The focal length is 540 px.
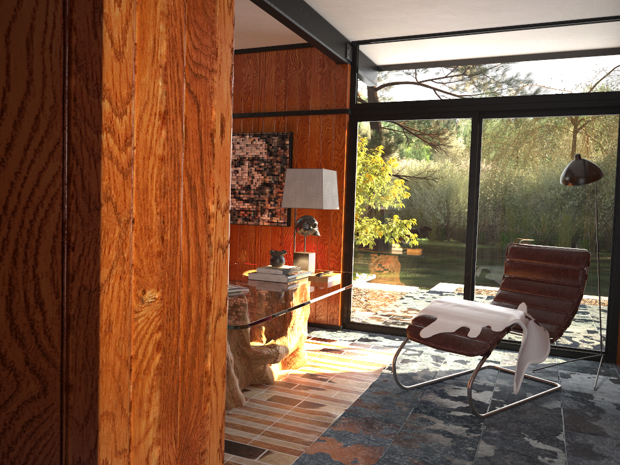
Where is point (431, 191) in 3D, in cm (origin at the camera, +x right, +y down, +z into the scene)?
(103, -35, 454)

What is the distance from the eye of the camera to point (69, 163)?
681mm

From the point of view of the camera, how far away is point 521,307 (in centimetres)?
365

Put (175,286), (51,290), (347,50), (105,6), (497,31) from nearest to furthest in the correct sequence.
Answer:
(51,290) → (105,6) → (175,286) → (497,31) → (347,50)

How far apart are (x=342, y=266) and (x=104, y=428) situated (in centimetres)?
411

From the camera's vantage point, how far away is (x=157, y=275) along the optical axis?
2.77 feet

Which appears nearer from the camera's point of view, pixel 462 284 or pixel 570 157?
pixel 570 157

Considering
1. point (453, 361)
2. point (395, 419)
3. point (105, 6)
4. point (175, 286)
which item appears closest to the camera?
point (105, 6)

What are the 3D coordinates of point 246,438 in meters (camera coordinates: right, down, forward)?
(-0.30, 0.98, 2.56)

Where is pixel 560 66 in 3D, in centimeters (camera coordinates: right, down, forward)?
(193, -128, 412)

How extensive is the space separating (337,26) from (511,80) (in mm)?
1463

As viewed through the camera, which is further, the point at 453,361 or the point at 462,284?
the point at 462,284

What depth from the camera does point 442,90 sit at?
4477 millimetres

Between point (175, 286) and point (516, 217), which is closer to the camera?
point (175, 286)

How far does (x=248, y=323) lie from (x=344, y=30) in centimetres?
313

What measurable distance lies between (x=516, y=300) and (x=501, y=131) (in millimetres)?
1433

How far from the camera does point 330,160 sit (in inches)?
189

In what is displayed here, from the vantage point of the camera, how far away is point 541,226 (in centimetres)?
425

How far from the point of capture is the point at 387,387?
3.34 m

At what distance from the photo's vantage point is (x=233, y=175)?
5.14 m

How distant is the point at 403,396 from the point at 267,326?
37.7 inches

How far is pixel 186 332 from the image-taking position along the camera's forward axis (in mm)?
929

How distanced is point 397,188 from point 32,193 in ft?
13.7
